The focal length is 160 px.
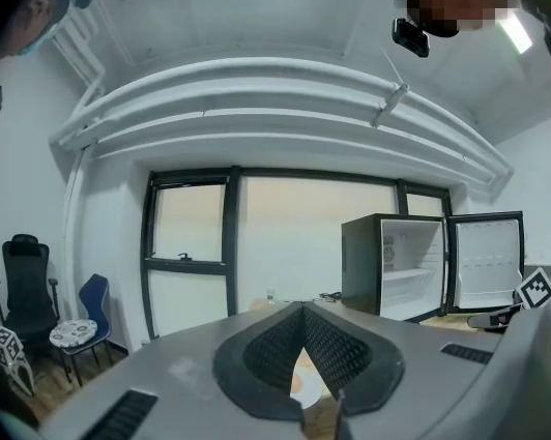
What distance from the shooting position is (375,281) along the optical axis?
47.1cm

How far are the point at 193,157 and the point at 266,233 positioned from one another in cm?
89.2

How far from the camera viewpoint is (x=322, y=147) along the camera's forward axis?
1112mm

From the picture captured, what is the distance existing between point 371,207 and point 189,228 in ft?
5.598

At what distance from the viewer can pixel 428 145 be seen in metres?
0.988

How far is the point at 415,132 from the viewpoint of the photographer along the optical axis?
2.832ft

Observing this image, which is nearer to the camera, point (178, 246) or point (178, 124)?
point (178, 124)

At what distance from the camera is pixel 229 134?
3.724 feet

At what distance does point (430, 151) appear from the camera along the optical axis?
1.035 metres

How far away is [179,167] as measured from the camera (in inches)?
53.16

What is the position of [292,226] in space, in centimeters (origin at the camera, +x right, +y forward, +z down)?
(14.5, 132.8, 5.3)

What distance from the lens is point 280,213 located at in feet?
4.431

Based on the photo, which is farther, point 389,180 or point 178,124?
point 389,180

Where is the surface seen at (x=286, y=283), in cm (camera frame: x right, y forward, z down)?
(8.3, 124.9, 53.0)

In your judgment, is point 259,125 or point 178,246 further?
point 178,246

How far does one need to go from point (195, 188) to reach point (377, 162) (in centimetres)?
161.5

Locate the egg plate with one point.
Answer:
(301, 381)

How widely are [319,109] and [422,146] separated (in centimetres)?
108.1
